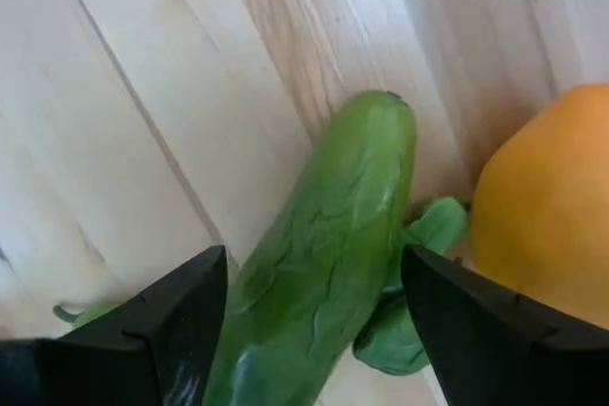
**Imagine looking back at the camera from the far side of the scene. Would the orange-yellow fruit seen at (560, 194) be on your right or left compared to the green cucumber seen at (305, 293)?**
left

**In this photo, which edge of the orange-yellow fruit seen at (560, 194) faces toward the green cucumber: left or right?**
left

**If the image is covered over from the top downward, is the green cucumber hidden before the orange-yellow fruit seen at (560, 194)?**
no

